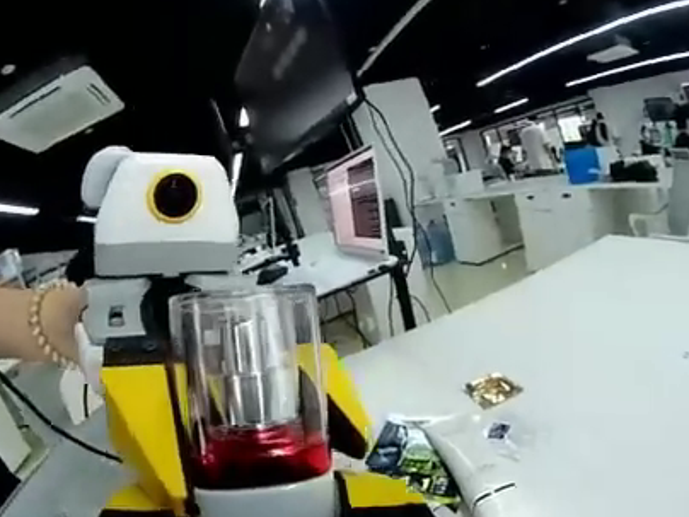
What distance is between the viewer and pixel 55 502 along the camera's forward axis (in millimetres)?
168

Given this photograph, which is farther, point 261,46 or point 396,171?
point 396,171

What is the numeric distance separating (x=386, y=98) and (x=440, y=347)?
487.2 centimetres

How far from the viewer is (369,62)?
4.200 metres

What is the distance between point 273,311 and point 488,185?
421.9 centimetres

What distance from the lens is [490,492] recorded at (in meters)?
0.235

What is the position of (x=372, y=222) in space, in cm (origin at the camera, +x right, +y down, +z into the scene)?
(6.2, -7.8, 78.4)

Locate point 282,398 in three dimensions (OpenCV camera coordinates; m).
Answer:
(-0.014, 0.033, 0.079)

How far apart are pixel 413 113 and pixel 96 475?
534.8cm

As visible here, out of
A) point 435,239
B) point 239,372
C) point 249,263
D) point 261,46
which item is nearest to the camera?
point 239,372

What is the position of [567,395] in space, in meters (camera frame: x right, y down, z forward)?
(0.285, 0.148, 0.361)

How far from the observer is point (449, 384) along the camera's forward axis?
1.569 ft

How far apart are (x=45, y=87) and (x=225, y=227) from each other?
106.27 inches

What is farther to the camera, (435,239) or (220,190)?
(435,239)

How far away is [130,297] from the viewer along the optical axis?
15.1 cm

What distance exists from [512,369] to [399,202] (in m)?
4.370

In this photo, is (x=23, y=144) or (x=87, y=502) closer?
(x=87, y=502)

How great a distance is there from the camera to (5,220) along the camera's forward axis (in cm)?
318.2

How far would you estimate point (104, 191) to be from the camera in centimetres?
16.7

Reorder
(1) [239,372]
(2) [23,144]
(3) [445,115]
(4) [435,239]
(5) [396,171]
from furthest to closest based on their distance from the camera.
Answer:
(3) [445,115]
(5) [396,171]
(4) [435,239]
(2) [23,144]
(1) [239,372]

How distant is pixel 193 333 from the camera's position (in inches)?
3.11

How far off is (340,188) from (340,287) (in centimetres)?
33.2

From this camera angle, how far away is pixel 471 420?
0.379 meters
